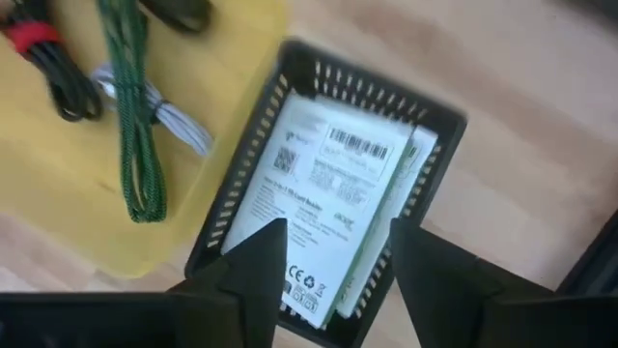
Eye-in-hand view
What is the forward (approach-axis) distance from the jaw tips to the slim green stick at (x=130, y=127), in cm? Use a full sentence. Projected onto the approach axis, the distance from the fingertips to the slim green stick at (x=130, y=127) comes to 11.4 centimetres.
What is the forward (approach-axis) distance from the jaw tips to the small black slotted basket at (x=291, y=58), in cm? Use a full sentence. Projected onto the approach axis, the distance from the fingertips to the small black slotted basket at (x=291, y=58) comes to 9.1 centimetres.
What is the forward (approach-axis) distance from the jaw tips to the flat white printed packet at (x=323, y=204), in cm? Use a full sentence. Projected onto the approach axis, the distance from the fingertips to the flat white printed packet at (x=323, y=204) comes to 5.5 centimetres.
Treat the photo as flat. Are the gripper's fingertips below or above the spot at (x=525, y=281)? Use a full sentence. In the photo, the gripper's fingertips are above the spot at (x=525, y=281).
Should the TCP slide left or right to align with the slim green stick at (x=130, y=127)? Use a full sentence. Relative to the gripper, the slim green stick at (x=130, y=127) is on the left.
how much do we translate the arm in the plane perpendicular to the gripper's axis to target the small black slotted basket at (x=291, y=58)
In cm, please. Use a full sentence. To line the gripper up with the small black slotted basket at (x=291, y=58), it should move 2.2 centimetres left and 5.6 centimetres up.
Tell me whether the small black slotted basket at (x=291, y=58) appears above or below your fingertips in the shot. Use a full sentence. The small black slotted basket at (x=291, y=58) appears above the fingertips in the shot.
